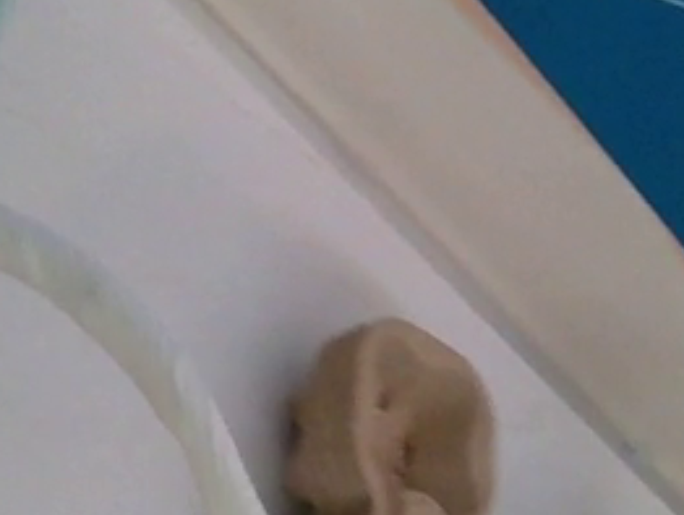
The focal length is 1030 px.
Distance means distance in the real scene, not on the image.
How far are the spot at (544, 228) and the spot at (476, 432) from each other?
21.2 centimetres
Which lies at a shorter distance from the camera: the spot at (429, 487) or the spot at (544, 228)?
the spot at (429, 487)
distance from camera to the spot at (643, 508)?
80.2 centimetres
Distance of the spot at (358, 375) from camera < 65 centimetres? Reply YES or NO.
YES
